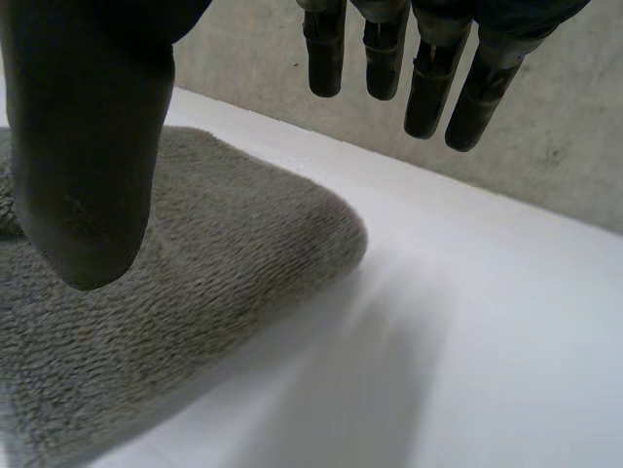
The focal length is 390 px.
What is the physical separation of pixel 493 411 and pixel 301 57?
584 mm

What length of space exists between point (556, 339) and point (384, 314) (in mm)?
145

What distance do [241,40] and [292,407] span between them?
2.139 feet

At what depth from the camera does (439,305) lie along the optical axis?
0.33 metres

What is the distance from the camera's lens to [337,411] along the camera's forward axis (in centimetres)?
23.0

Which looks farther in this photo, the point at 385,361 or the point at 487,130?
the point at 487,130

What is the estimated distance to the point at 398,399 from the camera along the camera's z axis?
0.24 metres

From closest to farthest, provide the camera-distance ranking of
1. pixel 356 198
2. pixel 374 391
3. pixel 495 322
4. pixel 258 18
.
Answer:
pixel 374 391, pixel 495 322, pixel 356 198, pixel 258 18

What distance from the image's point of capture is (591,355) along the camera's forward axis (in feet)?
0.99

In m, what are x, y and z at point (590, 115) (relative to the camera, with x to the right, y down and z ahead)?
(0.354, -0.145, 0.477)

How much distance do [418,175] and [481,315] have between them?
0.946ft

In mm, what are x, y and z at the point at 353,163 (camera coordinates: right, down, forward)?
(68, -100, 568)

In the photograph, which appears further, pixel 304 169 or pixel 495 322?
pixel 304 169

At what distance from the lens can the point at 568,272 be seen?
1.323 ft

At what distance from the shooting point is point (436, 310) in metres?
0.32

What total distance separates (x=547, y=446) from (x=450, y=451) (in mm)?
64

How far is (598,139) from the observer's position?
18.92 inches

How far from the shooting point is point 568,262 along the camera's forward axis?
42.2cm

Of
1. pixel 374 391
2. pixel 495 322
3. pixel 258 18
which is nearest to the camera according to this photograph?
pixel 374 391

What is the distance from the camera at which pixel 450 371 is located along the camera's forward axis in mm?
269

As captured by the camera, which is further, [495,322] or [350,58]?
[350,58]

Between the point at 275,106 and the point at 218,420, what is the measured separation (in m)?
0.58

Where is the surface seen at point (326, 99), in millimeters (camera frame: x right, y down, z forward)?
(31, -220, 645)
